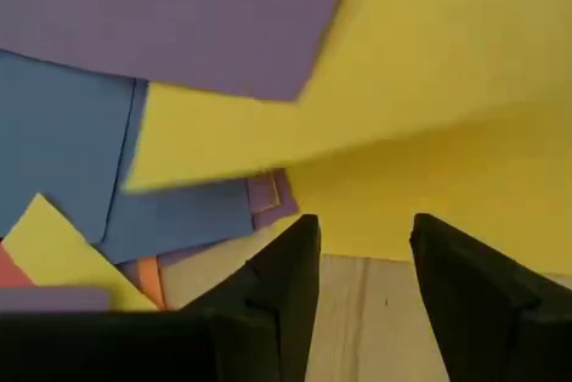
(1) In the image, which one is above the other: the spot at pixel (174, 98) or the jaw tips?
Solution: The spot at pixel (174, 98) appears above the jaw tips in the image.
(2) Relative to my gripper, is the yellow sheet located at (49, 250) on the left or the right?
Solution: The answer is left.
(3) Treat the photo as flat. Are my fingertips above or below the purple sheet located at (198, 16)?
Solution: In the photo, the fingertips are below the purple sheet located at (198, 16).
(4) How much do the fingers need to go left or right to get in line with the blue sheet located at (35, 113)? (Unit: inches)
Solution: That's 9.1 inches to the left.
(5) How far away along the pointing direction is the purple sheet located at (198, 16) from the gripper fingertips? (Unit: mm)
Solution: Close to 204 millimeters.
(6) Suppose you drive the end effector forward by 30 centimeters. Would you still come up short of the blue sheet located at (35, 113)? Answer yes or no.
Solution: no
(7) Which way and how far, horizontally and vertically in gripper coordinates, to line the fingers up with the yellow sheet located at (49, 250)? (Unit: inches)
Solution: You'd move 8.0 inches to the left and 3.4 inches down.
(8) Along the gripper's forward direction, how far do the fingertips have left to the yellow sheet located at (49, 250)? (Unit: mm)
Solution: About 130 millimeters along the axis.
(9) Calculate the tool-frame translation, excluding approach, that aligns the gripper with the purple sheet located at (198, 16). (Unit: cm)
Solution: The in-plane displacement from the gripper axis to the purple sheet located at (198, 16) amounts to 10.9 centimeters to the left and 6.1 centimeters up.
